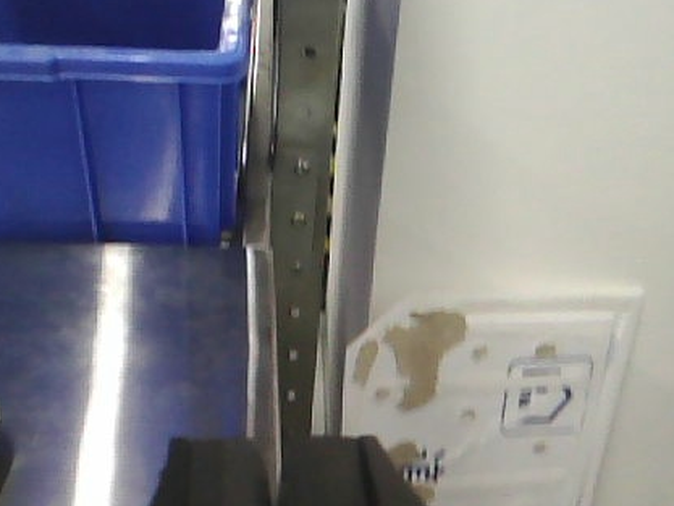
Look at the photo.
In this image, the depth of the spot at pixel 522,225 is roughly 0.83 m.
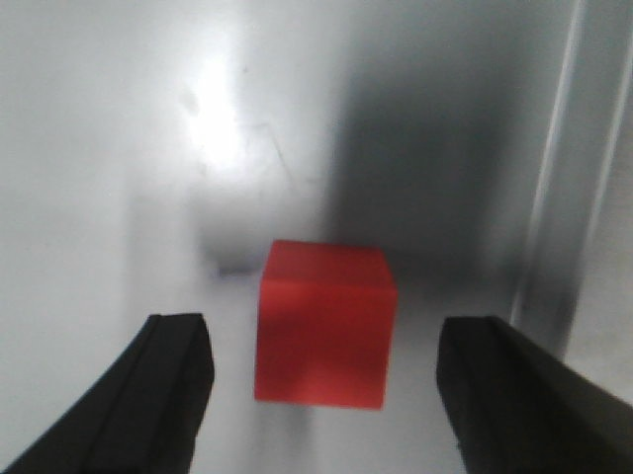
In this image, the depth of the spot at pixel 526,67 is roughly 0.15 m.
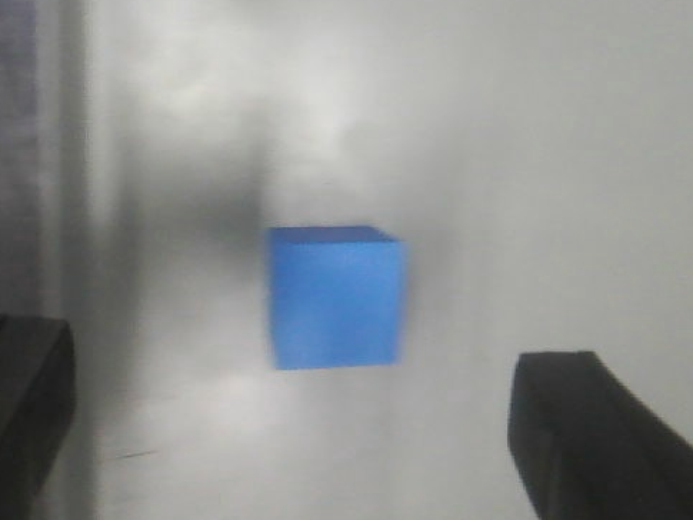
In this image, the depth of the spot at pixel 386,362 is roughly 0.20 m.
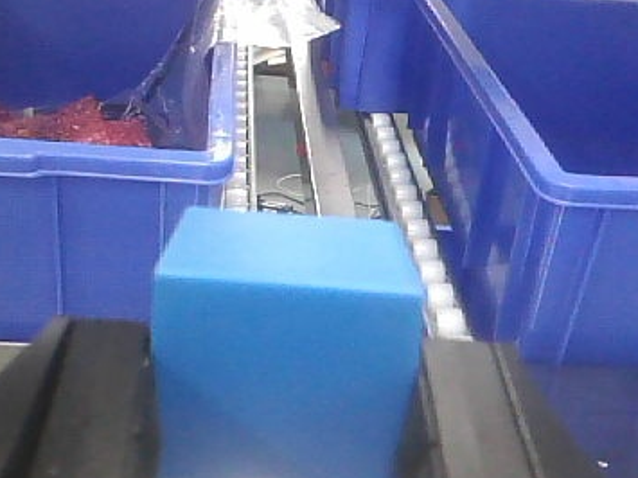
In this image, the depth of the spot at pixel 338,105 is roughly 1.01 m.
